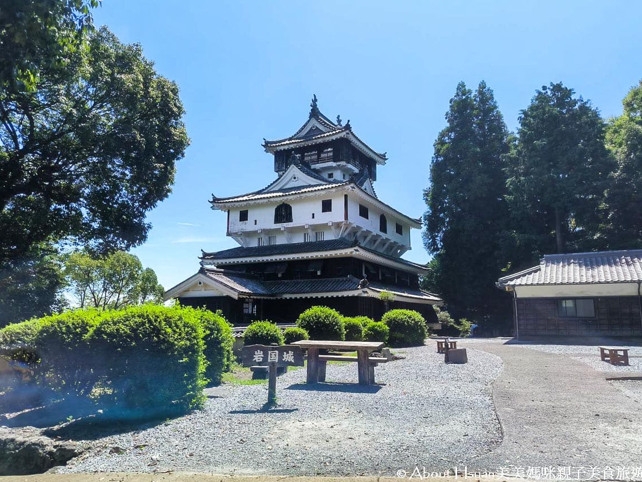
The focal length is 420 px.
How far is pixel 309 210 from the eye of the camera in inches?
1209

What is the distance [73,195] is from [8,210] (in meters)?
3.46

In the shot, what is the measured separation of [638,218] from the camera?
3227cm

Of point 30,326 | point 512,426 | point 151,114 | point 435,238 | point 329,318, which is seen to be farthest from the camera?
point 435,238

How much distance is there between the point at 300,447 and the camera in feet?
18.1

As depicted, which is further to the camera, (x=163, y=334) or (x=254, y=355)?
(x=254, y=355)

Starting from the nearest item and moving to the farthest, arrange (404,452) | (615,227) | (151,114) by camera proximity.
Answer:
(404,452) → (151,114) → (615,227)

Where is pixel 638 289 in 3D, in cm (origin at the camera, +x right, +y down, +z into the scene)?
(1588, 241, 2103)

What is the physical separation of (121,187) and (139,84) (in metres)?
5.30

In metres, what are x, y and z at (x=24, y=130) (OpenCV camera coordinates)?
(-14.08, -5.23, 20.35)

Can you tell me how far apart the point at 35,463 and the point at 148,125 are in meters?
19.6

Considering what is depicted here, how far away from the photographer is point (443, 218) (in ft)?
139

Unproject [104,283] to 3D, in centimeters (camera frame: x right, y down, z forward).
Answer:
(-2249, 443, 4440)

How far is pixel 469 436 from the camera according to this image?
5629mm

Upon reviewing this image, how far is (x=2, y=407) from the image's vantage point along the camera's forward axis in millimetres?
8721

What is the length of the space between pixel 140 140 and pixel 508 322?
34.0 metres

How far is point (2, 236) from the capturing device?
2157 centimetres

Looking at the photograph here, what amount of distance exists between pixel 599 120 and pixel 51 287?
135 ft

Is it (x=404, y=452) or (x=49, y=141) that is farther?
(x=49, y=141)

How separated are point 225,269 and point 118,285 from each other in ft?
75.6

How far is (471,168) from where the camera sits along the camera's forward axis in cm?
4033

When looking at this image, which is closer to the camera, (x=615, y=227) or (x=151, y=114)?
(x=151, y=114)

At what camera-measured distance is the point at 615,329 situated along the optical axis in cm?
2142
